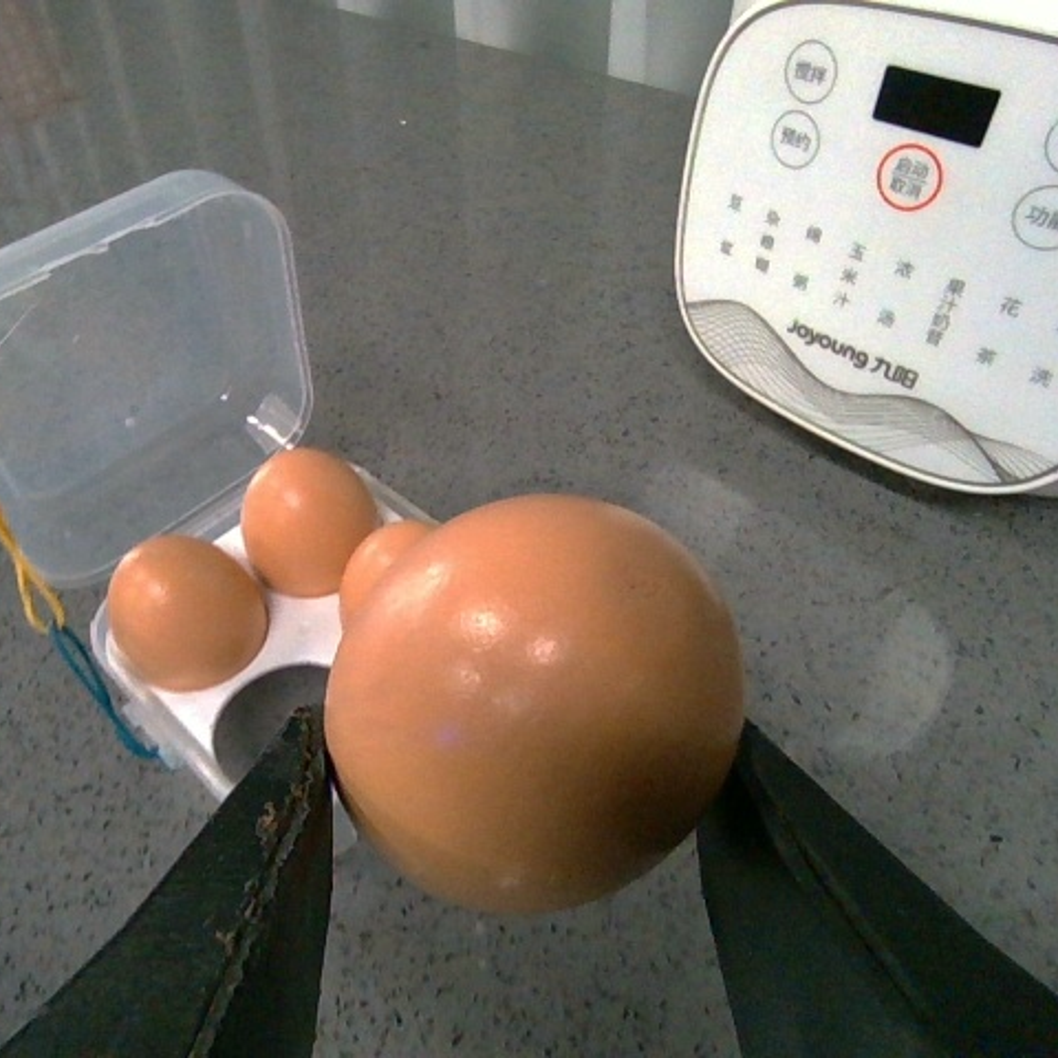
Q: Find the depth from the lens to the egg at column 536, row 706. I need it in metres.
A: 0.078 m.
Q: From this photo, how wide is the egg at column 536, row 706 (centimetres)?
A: 4.3 cm.
